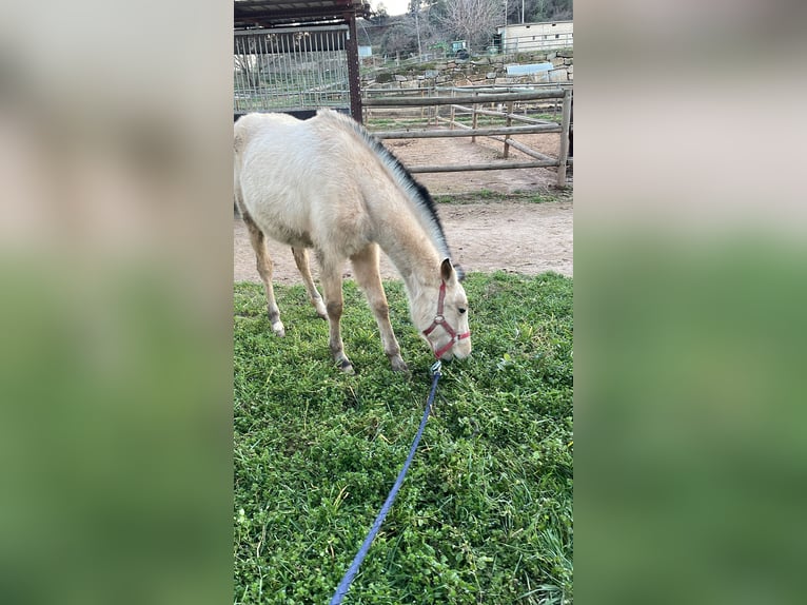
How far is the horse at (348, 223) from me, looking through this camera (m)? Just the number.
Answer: 2.73
